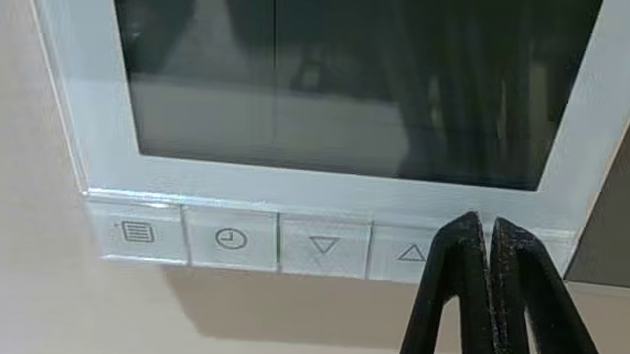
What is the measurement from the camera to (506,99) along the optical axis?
0.109 meters

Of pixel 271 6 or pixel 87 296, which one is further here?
pixel 87 296

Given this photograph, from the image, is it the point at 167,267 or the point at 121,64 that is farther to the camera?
the point at 167,267

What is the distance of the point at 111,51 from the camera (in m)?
0.111

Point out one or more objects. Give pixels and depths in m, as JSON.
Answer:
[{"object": "air conditioner control panel", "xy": [366, 22], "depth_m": 0.105}]

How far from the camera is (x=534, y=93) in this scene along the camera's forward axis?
0.354ft

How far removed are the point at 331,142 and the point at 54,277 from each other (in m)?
0.084

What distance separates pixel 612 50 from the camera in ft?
0.333

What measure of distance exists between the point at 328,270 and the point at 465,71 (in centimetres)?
4.8

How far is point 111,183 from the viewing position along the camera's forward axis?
12.7cm

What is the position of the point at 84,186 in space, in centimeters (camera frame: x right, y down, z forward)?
(-3.8, 0.2, 12.7)

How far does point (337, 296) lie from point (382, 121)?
0.205ft

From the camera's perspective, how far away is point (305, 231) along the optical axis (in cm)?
13.0

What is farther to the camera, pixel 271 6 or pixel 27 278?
pixel 27 278

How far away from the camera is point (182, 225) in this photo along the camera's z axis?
131 millimetres

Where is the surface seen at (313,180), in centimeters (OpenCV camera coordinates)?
(0.0, 0.1, 12.3)

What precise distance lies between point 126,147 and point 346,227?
1.51 inches

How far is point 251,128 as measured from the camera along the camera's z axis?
118 mm
